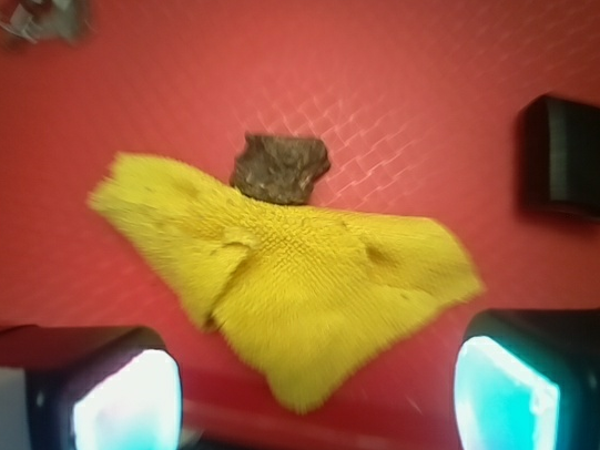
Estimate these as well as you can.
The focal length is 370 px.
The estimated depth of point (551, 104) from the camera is 15.3 cm.
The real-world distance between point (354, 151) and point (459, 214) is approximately 5.6 cm.
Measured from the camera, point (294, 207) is 15.8 cm away.
